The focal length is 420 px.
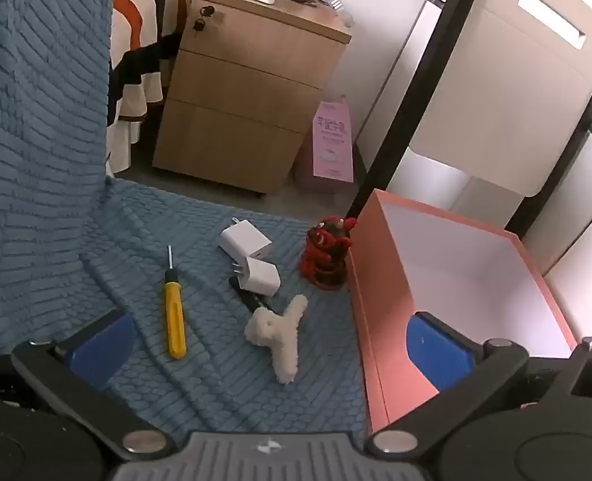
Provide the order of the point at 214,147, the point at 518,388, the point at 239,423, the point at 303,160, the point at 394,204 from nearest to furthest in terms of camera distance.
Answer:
the point at 518,388 < the point at 239,423 < the point at 394,204 < the point at 214,147 < the point at 303,160

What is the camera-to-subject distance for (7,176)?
283mm

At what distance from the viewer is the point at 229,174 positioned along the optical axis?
125.2 cm

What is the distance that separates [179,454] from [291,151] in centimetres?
119.6

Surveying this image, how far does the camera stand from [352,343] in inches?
20.72

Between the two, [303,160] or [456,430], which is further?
[303,160]

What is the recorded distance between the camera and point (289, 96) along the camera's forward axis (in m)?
1.088

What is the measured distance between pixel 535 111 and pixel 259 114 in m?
0.744

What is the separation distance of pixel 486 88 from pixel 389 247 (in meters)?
0.272

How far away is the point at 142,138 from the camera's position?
3.994 feet

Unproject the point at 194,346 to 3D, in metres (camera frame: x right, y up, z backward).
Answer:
(-0.110, -0.117, -0.452)

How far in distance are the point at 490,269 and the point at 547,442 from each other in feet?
2.402

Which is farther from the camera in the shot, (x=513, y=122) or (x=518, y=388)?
(x=513, y=122)

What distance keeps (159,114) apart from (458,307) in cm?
97.5

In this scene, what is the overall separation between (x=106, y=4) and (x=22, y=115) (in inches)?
7.63

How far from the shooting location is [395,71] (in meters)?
1.463

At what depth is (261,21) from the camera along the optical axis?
929 millimetres

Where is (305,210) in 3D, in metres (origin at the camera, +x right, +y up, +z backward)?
(0.030, 0.096, -1.387)

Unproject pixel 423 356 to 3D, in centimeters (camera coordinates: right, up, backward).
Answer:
(4.1, -3.7, -12.9)

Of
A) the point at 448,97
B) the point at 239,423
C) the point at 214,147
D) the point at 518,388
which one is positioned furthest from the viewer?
the point at 214,147

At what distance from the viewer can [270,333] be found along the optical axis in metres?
0.462

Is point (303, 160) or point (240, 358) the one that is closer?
point (240, 358)

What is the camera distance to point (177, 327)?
17.62 inches
